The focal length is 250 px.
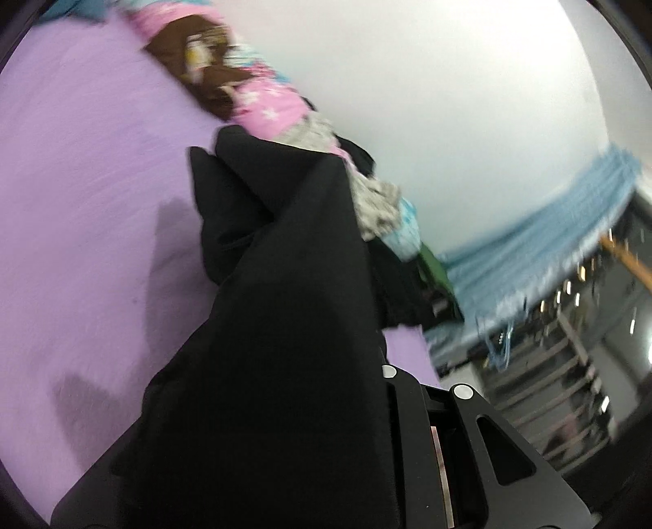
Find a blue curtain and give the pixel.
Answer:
(549, 243)

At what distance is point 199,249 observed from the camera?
0.32 metres

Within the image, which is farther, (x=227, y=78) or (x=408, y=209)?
(x=408, y=209)

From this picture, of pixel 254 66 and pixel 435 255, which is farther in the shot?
pixel 435 255

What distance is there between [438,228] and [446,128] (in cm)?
60.0

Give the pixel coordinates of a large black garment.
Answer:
(285, 325)

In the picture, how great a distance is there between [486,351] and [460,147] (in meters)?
1.02

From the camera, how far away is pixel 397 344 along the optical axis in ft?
2.19

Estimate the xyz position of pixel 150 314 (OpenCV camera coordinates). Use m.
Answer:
(-0.176, 0.048, 0.210)

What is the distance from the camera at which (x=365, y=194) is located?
0.78 metres

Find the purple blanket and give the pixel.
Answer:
[82, 203]

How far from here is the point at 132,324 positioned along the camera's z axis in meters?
0.19

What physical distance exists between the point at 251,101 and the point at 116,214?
610 millimetres

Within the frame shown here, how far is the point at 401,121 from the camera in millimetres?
1038

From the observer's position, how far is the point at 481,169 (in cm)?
114.9

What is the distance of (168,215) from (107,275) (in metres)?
0.14

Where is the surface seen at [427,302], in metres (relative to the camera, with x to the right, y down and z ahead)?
(0.352, 0.118, 0.791)

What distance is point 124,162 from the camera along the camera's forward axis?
0.27 m

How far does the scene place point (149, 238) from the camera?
257 millimetres

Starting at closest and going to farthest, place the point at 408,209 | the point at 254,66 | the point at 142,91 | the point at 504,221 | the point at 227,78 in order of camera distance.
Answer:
the point at 142,91 < the point at 227,78 < the point at 254,66 < the point at 408,209 < the point at 504,221
